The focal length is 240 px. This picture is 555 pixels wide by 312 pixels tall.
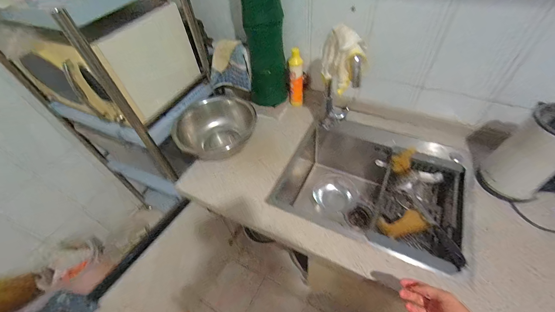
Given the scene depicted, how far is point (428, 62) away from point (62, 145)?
1714 mm

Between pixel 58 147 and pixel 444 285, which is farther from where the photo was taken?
pixel 58 147

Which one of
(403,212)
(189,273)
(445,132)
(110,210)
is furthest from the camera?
(110,210)

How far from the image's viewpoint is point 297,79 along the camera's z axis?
0.97 m

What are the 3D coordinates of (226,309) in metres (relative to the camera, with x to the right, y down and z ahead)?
(-0.268, 0.804, 1.279)

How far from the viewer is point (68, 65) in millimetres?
708

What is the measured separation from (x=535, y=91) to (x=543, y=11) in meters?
0.46

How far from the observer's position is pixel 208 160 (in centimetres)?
88.4

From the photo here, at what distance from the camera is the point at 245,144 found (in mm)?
936

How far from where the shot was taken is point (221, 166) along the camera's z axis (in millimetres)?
858

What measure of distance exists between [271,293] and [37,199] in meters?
1.29

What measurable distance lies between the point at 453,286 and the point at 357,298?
2.607 feet

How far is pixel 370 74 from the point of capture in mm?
911

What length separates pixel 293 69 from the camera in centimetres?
94.3

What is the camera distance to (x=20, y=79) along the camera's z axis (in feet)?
3.11

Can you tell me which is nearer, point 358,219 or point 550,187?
point 550,187

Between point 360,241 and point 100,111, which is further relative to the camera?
point 100,111

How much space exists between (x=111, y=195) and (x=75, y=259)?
1.236ft

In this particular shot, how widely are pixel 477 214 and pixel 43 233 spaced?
1.87 meters

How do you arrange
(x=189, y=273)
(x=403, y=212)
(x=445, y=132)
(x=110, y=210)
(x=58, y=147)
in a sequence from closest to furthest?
(x=403, y=212), (x=445, y=132), (x=189, y=273), (x=58, y=147), (x=110, y=210)

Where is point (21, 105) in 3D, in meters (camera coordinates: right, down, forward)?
(-1.185, -0.235, 1.128)

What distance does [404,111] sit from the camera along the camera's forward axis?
0.94m

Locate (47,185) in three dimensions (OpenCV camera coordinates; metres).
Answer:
(-1.189, 0.154, 1.261)
